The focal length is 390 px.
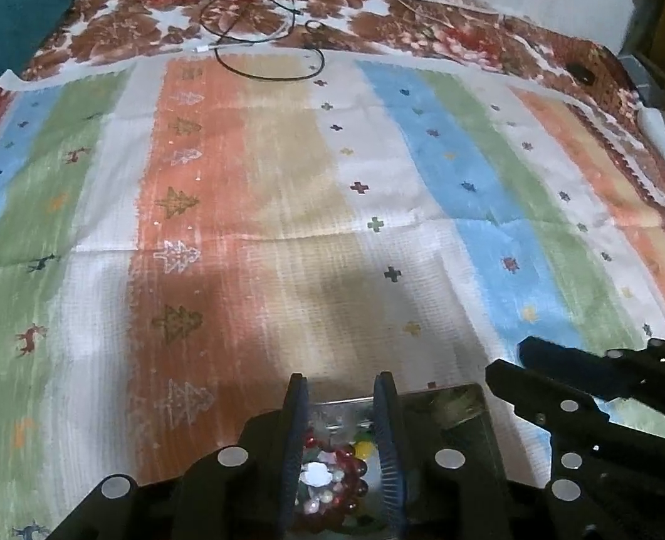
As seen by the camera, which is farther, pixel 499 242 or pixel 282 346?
pixel 499 242

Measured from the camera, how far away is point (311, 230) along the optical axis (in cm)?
36.1

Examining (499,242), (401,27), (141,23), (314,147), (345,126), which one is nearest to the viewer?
(499,242)

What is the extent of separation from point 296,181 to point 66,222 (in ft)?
0.804

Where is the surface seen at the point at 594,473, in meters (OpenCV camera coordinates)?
(0.073, 0.055, 0.077)

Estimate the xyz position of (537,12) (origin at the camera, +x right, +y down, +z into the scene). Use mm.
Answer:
(609, -792, 853)

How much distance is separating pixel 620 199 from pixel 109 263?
74.6 cm

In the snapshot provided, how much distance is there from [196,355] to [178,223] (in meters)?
0.135

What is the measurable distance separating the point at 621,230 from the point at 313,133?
48.0cm

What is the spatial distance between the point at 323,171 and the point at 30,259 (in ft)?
1.047

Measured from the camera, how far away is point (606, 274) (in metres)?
0.405

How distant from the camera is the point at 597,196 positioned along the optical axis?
512 mm

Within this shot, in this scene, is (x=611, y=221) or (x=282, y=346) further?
(x=611, y=221)

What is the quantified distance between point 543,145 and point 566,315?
35.9 centimetres

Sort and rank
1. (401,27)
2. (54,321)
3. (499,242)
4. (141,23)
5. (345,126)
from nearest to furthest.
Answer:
1. (54,321)
2. (499,242)
3. (345,126)
4. (141,23)
5. (401,27)

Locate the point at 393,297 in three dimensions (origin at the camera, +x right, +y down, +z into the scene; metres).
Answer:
(0.053, 0.023, 0.332)

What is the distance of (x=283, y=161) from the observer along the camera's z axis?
0.412 m

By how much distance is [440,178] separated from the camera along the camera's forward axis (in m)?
0.439

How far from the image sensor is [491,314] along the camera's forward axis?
1.094 ft

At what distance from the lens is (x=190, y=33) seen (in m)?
0.582

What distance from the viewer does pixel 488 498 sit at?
0.060 meters

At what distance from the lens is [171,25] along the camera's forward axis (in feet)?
1.936

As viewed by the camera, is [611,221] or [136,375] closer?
[136,375]
